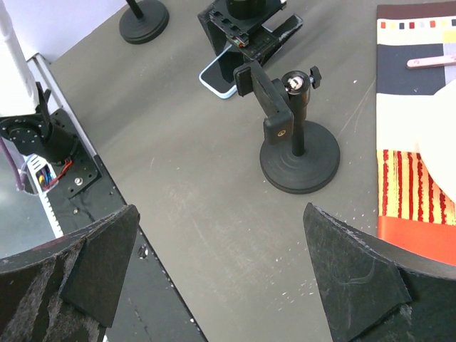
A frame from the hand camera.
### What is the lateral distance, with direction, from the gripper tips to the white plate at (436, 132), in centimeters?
Right 26.2 cm.

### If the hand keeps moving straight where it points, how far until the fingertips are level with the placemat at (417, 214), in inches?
Around 3.9 in.

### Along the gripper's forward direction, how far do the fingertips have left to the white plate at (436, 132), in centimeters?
Around 17.7 cm.

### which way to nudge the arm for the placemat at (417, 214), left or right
Right.

